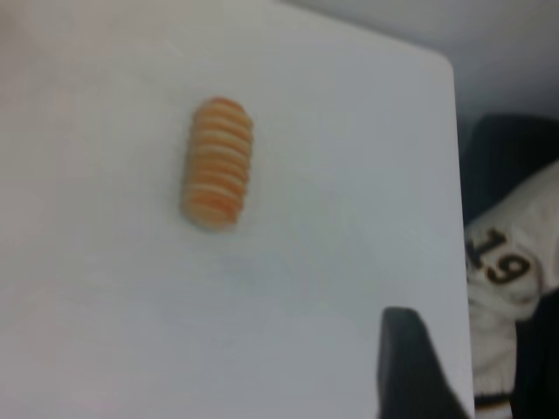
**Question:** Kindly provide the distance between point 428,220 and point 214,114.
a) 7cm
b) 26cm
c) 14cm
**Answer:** b

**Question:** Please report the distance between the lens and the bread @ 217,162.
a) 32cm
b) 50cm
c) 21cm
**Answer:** b

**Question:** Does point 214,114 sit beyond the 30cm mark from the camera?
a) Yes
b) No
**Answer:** a

